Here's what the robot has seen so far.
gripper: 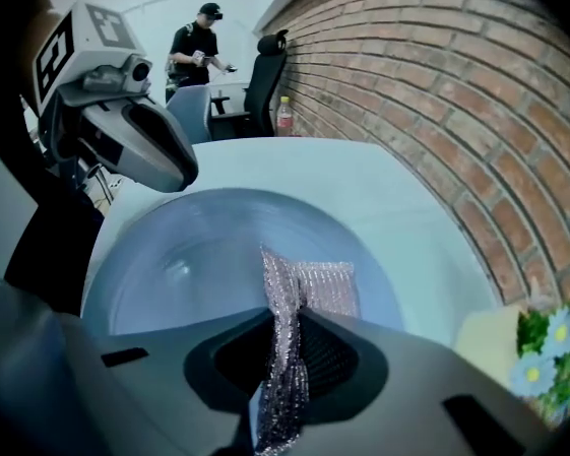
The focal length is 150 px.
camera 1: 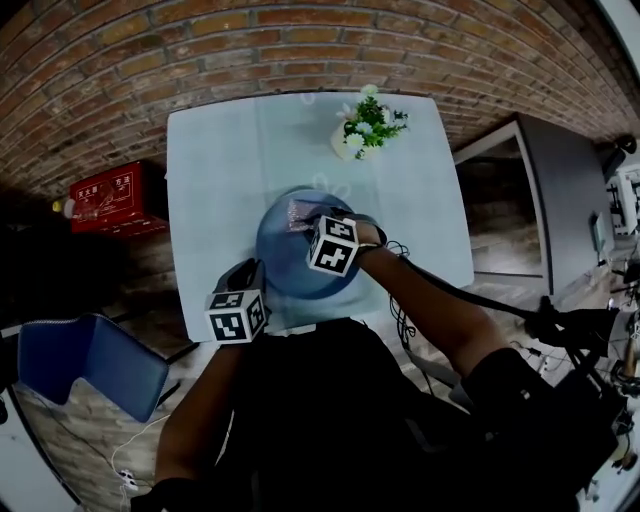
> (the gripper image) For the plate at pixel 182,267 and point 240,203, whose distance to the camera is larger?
point 240,203
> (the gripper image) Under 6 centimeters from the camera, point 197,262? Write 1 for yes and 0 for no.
0
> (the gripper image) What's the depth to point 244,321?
7.6 centimeters
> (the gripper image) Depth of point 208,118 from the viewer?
60.3 centimeters
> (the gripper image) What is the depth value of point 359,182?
23.4 centimeters
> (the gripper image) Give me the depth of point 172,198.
17.5 centimeters
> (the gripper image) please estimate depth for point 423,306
12.1 centimeters
